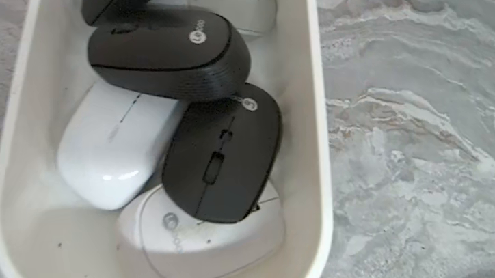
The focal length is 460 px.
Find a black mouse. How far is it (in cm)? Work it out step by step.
Location: (223, 149)
Edges: (193, 216), (254, 85)
Apparent size = √((254 − 193)² + (216 − 85)²) = 145 px
Real size ≈ 8.4 cm
Distance = focal length × real size ÷ apparent size = 460 × 8.4 ÷ 145 = 26.6 cm
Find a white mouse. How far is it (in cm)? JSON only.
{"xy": [122, 123], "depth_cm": 27.4}
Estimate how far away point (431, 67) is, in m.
0.330
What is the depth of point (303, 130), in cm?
25.9
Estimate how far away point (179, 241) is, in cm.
24.9
